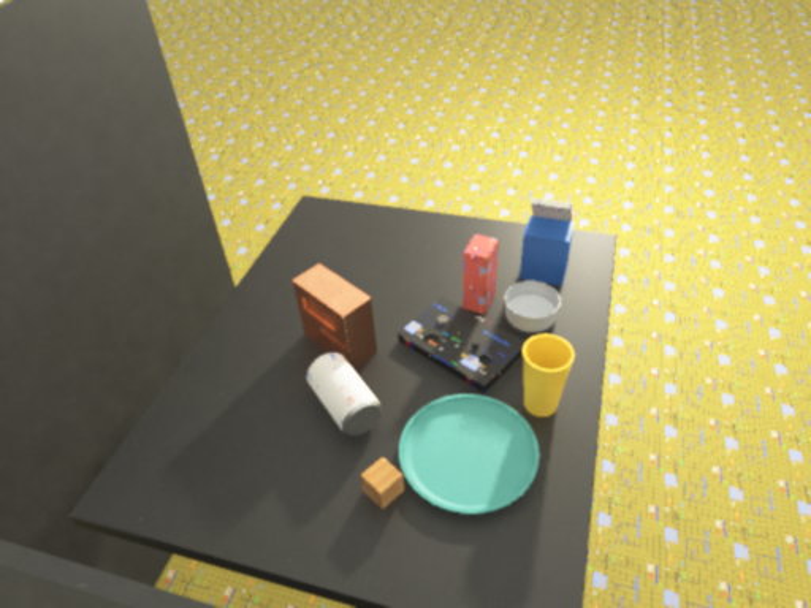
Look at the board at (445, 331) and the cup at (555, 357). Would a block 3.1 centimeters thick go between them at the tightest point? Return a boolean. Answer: true
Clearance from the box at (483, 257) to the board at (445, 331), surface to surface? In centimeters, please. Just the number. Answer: 1.3
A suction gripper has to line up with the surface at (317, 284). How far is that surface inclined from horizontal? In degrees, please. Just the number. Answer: 1
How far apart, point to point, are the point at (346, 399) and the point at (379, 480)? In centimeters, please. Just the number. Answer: 12.9
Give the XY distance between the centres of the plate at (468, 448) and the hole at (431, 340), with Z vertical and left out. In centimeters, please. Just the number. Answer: 21.6
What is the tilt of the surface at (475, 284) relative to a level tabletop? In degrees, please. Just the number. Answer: 90
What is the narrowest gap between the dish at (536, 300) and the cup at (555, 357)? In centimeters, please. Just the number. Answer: 12.0
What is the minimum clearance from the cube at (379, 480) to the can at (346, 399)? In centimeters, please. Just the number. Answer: 7.2
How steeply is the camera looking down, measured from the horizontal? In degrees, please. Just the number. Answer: 43
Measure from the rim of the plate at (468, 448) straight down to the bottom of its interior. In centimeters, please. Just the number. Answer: 1.2
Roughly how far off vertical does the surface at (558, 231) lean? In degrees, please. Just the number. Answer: 88
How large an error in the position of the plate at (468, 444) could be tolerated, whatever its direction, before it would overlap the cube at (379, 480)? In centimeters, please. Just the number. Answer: 0.8
